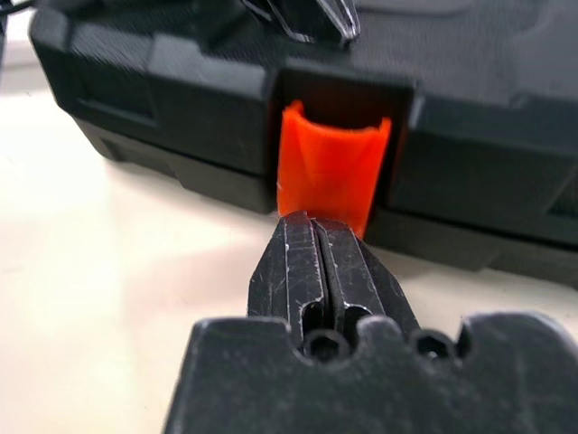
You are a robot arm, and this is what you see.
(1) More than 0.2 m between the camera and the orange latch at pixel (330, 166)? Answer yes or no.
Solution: No
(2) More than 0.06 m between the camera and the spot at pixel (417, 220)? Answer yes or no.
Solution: Yes
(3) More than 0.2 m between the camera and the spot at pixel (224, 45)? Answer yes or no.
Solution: No
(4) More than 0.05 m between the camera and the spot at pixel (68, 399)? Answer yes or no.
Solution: Yes
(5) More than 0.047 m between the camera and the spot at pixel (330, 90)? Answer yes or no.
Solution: Yes
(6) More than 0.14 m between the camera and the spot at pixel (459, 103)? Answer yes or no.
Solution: No
